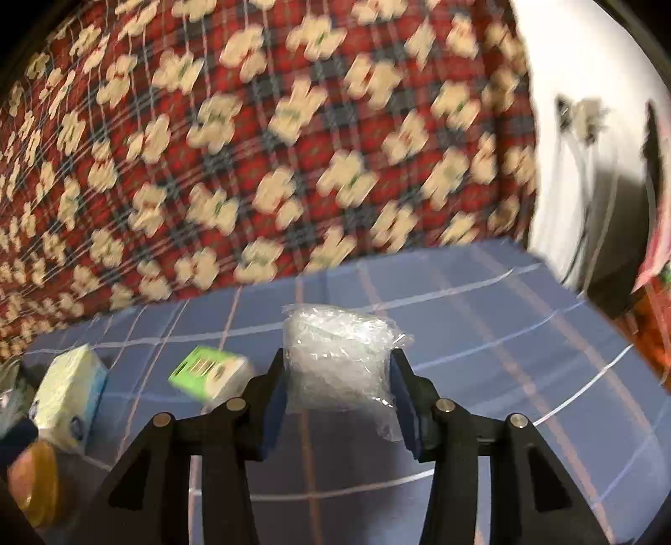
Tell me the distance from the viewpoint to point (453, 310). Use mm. I'd estimate 260 millimetres.
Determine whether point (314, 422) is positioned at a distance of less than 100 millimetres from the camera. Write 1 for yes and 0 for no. 0
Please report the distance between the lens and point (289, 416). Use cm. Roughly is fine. I'd say 18 centimetres.
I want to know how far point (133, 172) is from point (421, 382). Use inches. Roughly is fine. I get 15 inches.
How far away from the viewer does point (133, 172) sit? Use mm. Approximately 238 millimetres.
